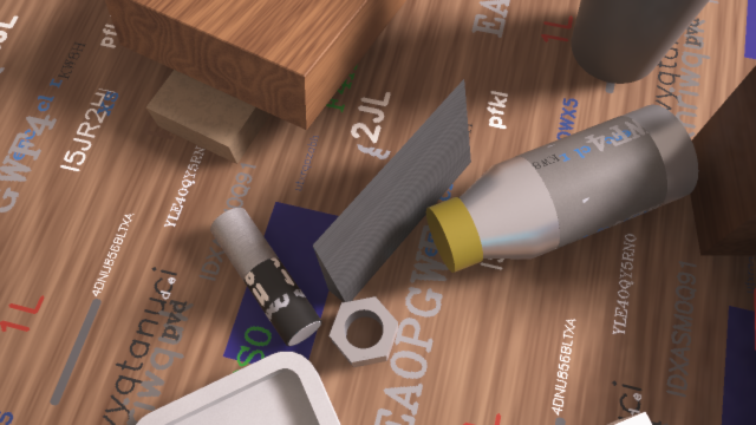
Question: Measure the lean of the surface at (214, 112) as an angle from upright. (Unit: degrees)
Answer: 90 deg

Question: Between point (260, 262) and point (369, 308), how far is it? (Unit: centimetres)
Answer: 5.1cm

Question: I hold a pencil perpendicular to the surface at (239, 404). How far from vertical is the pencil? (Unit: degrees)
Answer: 0 deg

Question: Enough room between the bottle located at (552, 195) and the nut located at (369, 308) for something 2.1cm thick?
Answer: yes

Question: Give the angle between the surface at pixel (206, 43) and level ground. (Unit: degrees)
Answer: 78 deg

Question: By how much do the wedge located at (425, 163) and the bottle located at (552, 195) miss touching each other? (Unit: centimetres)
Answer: 0.7cm

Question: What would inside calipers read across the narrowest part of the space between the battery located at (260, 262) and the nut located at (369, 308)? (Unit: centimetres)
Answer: 0.6cm

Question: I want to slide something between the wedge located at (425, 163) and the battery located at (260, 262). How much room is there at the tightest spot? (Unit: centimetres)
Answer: 1.1cm

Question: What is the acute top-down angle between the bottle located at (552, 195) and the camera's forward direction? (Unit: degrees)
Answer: 72 deg

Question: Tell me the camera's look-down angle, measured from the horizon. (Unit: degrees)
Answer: 68 deg

